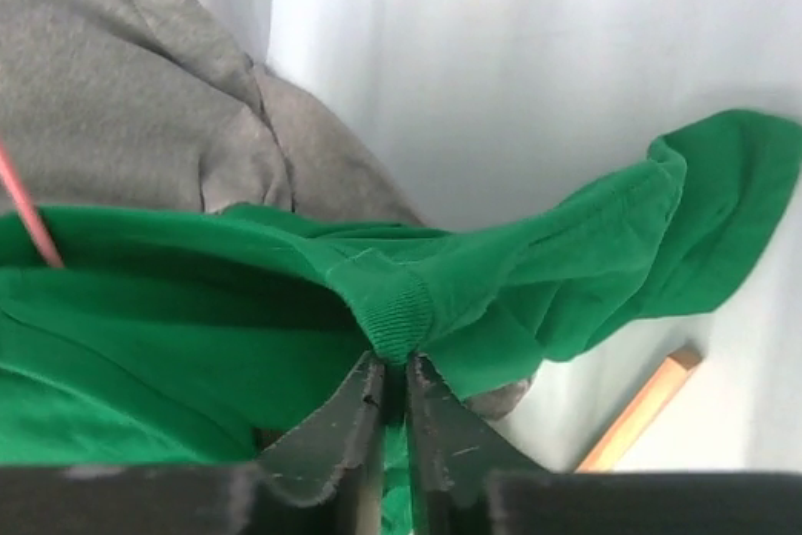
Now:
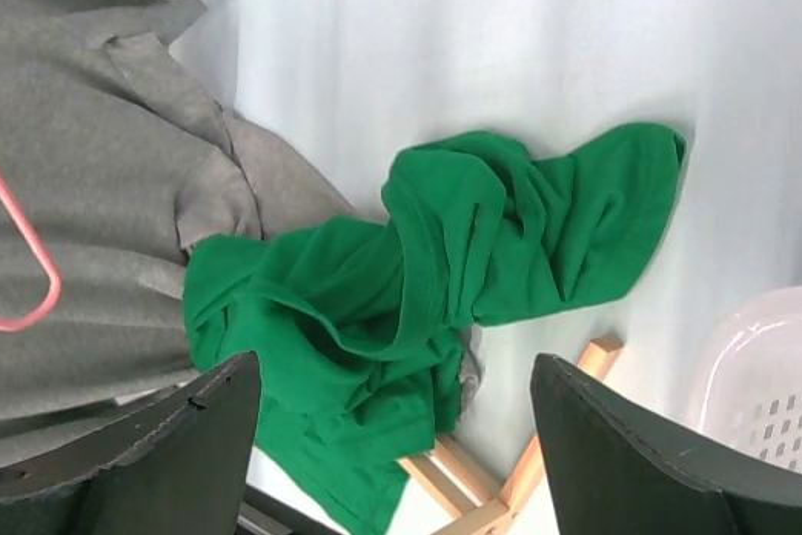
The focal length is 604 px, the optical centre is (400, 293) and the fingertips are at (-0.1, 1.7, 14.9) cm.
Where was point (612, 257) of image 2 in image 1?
[703, 267]
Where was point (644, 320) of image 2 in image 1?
[730, 335]
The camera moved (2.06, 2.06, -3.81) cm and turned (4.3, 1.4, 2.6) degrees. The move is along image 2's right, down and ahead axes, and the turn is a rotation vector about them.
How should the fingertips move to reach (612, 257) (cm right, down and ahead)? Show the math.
Match in image 1: (703, 267)
Lens distortion: small
Corrected for the turn = (703, 267) rotated by (-4.3, -1.4, -2.6) degrees = (684, 299)
Parallax in x = 684 − 612 = 72 px
Pixels from centre = 684 − 400 = 284 px
Depth = (focal length × move right − pixels from centre × move ahead) / parallax = (604 × 2.06 − 284 × (-3.81)) / 72 = (1244.24 − (-1082.04)) / 72 = 2326.28 / 72 = 32.3 cm
Right of the camera = (x − centre x) × depth / focal length = (612 − 400) × 32.3 / 604 = 11.3 cm
Down from the camera = (y − centre y) × depth / focal length = (257 − 293) × 32.3 / 604 = -1.9 cm
From the fingertips = (right, down, depth) − fingertips = (11.3, -1.9, 32.3) − (-0.1, 1.7, 14.9) = (11.4, -3.6, 17.4) cm
If I closed now, would that point be between the fingertips? no
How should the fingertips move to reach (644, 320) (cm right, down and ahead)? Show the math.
Match in image 1: (730, 335)
Lens distortion: small
Corrected for the turn = (730, 335) rotated by (-4.3, -1.4, -2.6) degrees = (716, 365)
Parallax in x = 716 − 644 = 72 px
Pixels from centre = 716 − 400 = 316 px
Depth = (focal length × move right − pixels from centre × move ahead) / parallax = (604 × 2.06 − 316 × (-3.81)) / 72 = (1244.24 − (-1203.96)) / 72 = 2448.2 / 72 = 34.0 cm
Right of the camera = (x − centre x) × depth / focal length = (644 − 400) × 34.0 / 604 = 13.7 cm
Down from the camera = (y − centre y) × depth / focal length = (320 − 293) × 34.0 / 604 = 1.5 cm
From the fingertips = (right, down, depth) − fingertips = (13.7, 1.5, 34.0) − (-0.1, 1.7, 14.9) = (13.8, -0.2, 19.1) cm
If I closed now, would that point be between the fingertips? no
